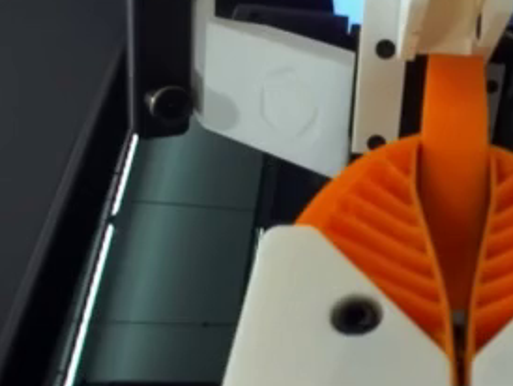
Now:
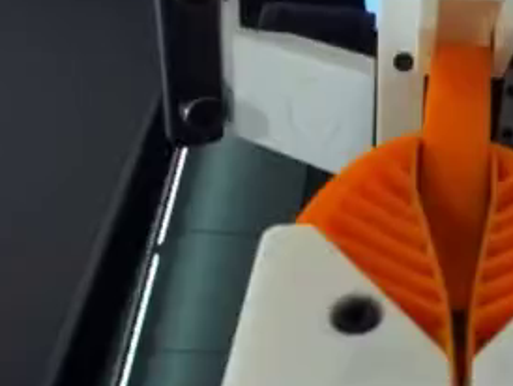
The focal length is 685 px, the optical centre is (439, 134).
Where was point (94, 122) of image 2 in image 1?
[46, 92]
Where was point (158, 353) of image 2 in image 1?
[111, 325]
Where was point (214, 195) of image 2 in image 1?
[171, 168]
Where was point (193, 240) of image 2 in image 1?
[150, 213]
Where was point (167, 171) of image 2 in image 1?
[123, 143]
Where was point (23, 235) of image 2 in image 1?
out of view
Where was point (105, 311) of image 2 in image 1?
[58, 286]
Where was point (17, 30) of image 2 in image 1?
out of view
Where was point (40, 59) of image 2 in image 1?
out of view
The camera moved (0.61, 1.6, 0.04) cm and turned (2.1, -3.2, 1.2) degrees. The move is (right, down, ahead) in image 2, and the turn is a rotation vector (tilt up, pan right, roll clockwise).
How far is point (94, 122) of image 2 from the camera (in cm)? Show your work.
Match in image 1: (46, 92)
Lens distortion: small
Corrected for the turn = (46, 92) rotated by (-2.1, 3.2, -1.2) degrees = (95, 126)
Disparity in y = 126 - 122 = 4 px, too small to triangulate
Estimated depth ≈ 281.6 cm
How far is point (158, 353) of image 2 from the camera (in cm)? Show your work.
Match in image 1: (111, 325)
Lens distortion: small
Corrected for the turn = (111, 325) rotated by (-2.1, 3.2, -1.2) degrees = (158, 354)
Disparity in y = 354 - 353 = 1 px, too small to triangulate
Estimated depth ≈ 323.2 cm
